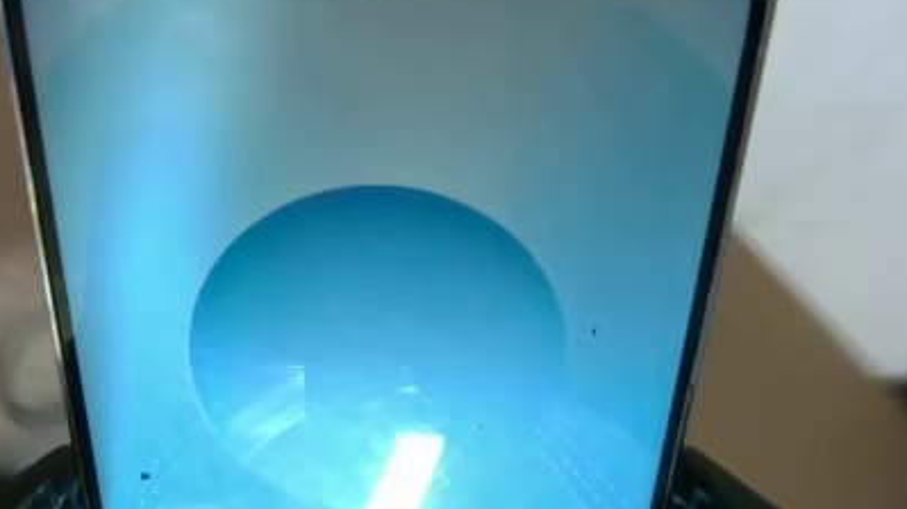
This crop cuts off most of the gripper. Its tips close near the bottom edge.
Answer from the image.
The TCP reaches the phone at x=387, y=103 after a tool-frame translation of 0.1 inches right, 2.1 inches up and 0.1 inches back.
